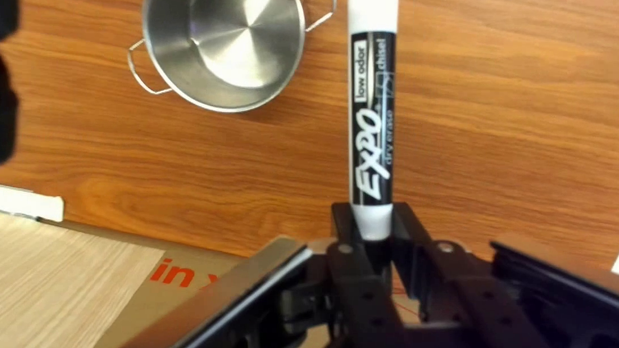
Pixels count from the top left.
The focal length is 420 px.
Query: If I'm looking through this camera, how far away is the spot at pixel column 194, row 230? Give it in centimetres. Leave out the unit.
Result: 37.5
Query: If I'm looking through this camera, how far away is the marker located at column 372, row 120? Give it in centimetres. Leave out the unit.
Result: 15.1
Query: If I'm looking through this camera, how far away is the spot at pixel column 192, row 78? Give it in centimetres. Leave out the unit.
Result: 28.6
Query: If I'm looking through this camera, how far away is the spot at pixel column 299, row 231? Give it in centimetres. Leave out the unit.
Result: 36.1
